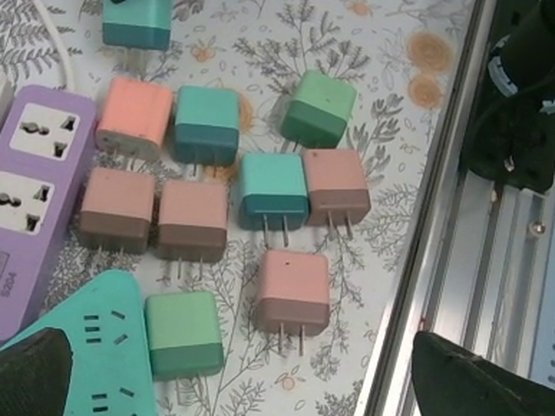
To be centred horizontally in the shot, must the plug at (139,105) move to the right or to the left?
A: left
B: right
B
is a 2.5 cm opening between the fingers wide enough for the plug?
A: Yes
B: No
B
